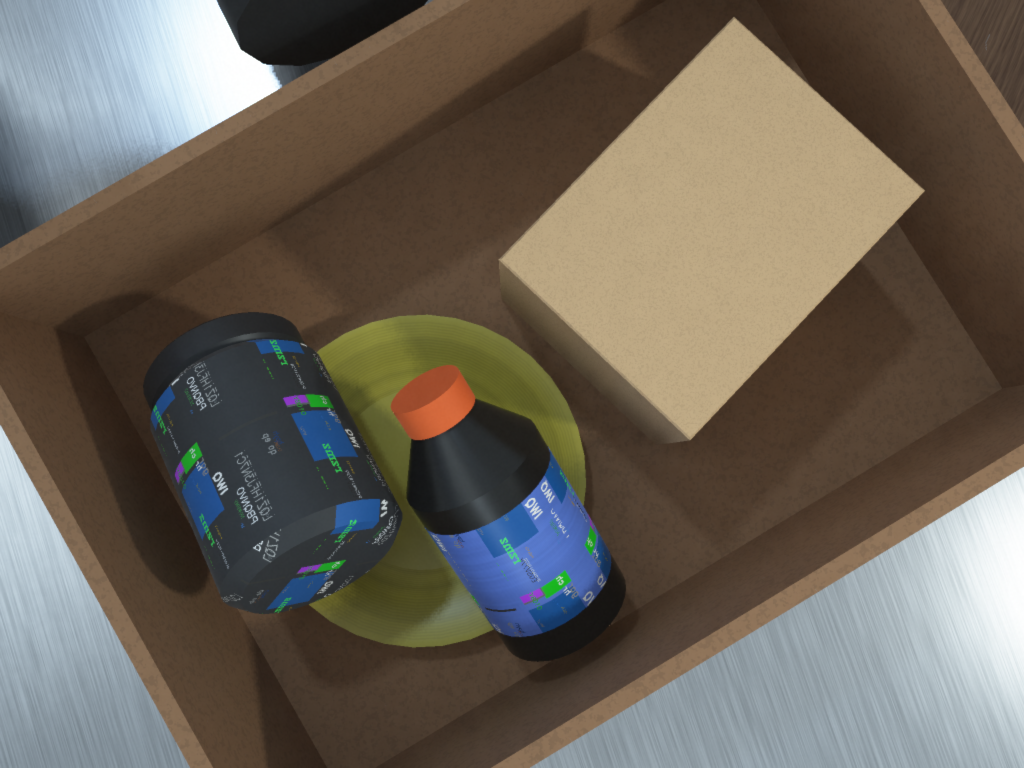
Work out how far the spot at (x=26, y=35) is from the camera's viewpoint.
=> 20.1 inches
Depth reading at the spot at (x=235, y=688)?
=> 16.8 inches
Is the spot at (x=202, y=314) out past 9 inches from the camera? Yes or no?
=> yes
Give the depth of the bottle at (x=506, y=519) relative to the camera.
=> 15.2 inches
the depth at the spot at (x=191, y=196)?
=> 16.2 inches
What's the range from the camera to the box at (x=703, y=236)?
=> 15.8 inches
